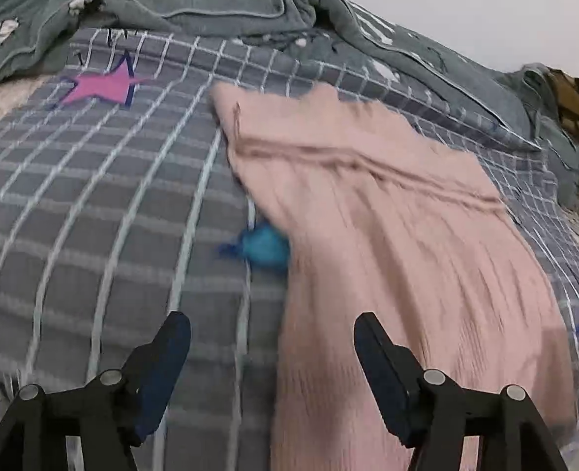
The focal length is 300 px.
### The surface at 472,313 is how far from the camera in millimeters? Digits only.
193

### Let me know the depth of the rumpled grey-green quilt @ 189,11. Give it in millimeters. Digits only.
392

### Which lies at the greater depth: the grey checked bedspread @ 56,218 or the pink ribbed knit garment @ 380,218?
pink ribbed knit garment

### Depth order question: does the surface at 354,425 come after the surface at 246,289 going away from the camera? Return a boolean.
False

